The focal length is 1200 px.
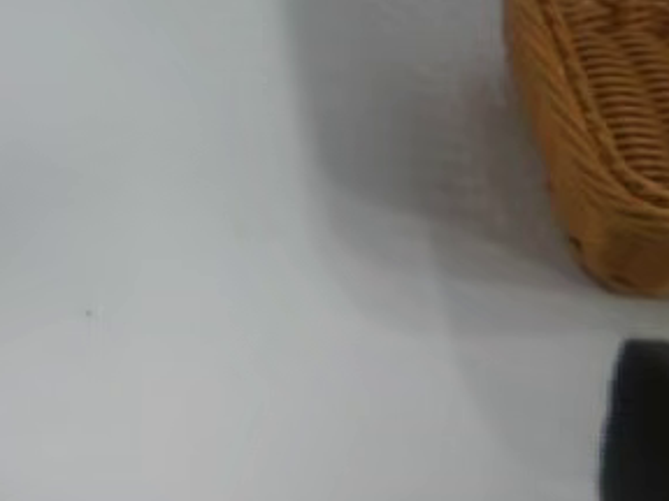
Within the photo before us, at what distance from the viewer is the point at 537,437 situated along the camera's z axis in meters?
0.396

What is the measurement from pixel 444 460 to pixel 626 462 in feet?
0.872

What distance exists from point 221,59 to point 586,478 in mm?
221

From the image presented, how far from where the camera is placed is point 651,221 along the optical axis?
34.4cm

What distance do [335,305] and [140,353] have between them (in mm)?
71

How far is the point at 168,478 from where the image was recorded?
0.368 meters

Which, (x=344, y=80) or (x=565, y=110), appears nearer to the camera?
(x=565, y=110)

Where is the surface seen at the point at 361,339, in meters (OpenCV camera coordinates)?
(0.009, 0.030, 0.411)

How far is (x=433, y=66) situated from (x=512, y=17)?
0.075 meters

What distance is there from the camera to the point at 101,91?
18.55 inches

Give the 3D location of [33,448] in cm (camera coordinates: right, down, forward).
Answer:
(-9.3, 6.1, 36.8)

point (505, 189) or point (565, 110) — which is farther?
point (505, 189)

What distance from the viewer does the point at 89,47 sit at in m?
0.486

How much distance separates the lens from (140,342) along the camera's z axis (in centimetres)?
39.8

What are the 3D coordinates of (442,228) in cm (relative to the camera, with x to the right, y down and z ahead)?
(4.0, -0.8, 44.8)

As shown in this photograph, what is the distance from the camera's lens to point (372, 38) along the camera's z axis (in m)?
0.510

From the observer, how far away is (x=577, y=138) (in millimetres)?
379

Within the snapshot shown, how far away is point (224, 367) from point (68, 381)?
0.051 meters

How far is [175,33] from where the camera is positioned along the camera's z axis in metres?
0.497

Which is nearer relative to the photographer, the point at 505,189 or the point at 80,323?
the point at 80,323

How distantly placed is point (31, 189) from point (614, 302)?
213 millimetres
